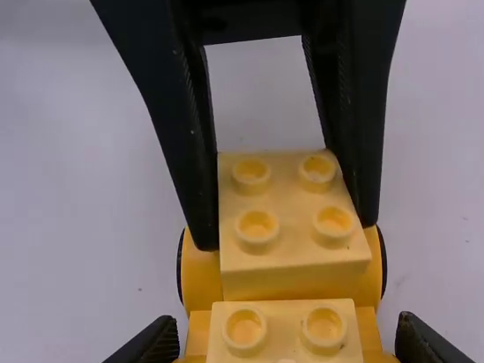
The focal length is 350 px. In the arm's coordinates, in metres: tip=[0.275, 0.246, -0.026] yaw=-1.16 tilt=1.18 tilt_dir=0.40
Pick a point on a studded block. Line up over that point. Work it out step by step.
Studded block: pixel (287, 248)
Going straight down, the gripper lands at: (285, 334)
Offset right in the image ≈ 0.000 m
Offset up in the image ≈ 0.009 m
Image right, in the arm's axes = (cos(yaw), sin(yaw)) = (cos(-1.16), sin(-1.16)) = (0.399, -0.917)
Image up, in the arm's axes = (-sin(yaw), cos(yaw)) = (0.917, 0.399)
Move = offset right × image right + offset up × image up = 0.000 × (0.399, -0.917) + 0.009 × (0.917, 0.399) = (0.008, 0.004) m
New position = tip + move = (0.275, 0.246) + (0.008, 0.004) = (0.283, 0.250) m
Distance to move = √(0.008² + 0.004²) = 0.009 m
Lined up to begin with (within 0.02 m)? 0.009 < 0.02, so yes
